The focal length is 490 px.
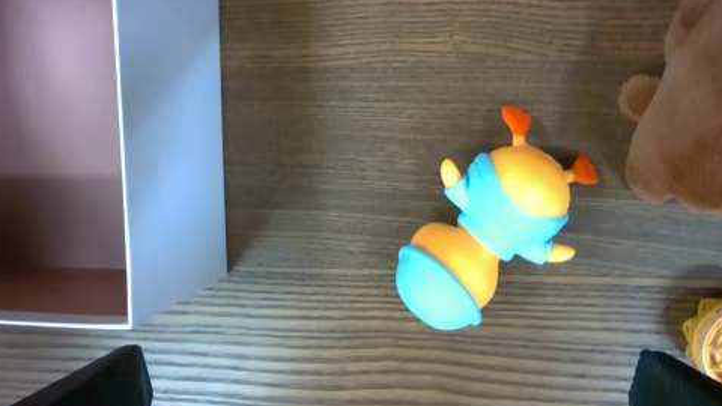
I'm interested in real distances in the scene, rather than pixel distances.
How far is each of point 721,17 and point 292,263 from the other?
0.801 ft

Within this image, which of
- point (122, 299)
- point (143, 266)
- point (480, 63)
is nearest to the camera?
point (143, 266)

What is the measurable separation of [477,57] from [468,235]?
0.325ft

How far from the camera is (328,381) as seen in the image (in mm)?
299

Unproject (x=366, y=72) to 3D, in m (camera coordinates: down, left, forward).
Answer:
(-0.074, -0.003, 0.275)

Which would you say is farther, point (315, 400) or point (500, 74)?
point (315, 400)

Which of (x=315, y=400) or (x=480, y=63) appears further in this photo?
(x=315, y=400)

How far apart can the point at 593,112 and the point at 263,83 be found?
18.6 centimetres

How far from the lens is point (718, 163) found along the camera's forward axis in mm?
183

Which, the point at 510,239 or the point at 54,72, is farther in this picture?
the point at 54,72

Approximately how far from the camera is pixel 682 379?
0.08 metres

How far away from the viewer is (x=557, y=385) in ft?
0.90

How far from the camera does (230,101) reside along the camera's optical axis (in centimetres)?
29.2

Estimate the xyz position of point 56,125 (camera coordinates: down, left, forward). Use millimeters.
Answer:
(-48, 188, 312)

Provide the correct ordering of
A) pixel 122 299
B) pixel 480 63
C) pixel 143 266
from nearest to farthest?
pixel 143 266 → pixel 122 299 → pixel 480 63

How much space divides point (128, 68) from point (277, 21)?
0.331ft

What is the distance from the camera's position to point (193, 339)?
31.3cm

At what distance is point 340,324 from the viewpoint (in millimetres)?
294

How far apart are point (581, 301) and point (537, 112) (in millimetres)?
109

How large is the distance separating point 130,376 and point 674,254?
268mm

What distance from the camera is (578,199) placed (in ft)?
0.86

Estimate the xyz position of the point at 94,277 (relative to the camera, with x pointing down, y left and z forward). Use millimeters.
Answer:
(43, 155, 295)

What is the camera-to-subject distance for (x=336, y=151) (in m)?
0.28
